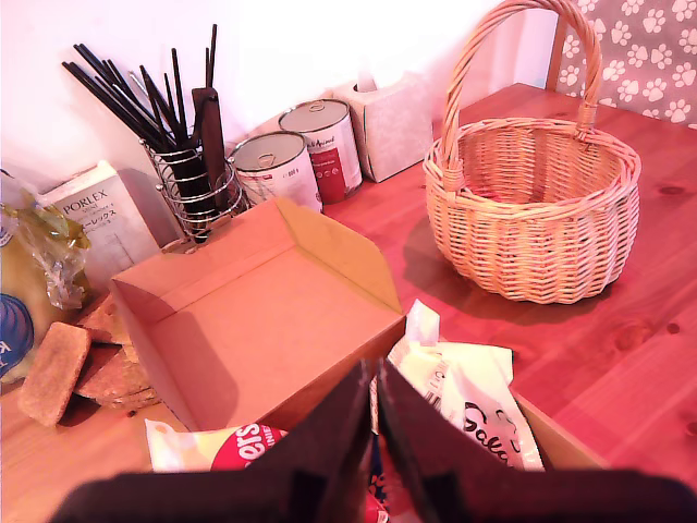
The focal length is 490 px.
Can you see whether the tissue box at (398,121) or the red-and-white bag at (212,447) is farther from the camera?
The tissue box
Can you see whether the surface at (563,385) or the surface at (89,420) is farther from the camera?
The surface at (89,420)
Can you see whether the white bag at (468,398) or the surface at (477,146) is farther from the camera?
The surface at (477,146)
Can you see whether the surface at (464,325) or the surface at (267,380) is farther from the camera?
The surface at (464,325)
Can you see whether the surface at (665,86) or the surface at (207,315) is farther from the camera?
The surface at (665,86)
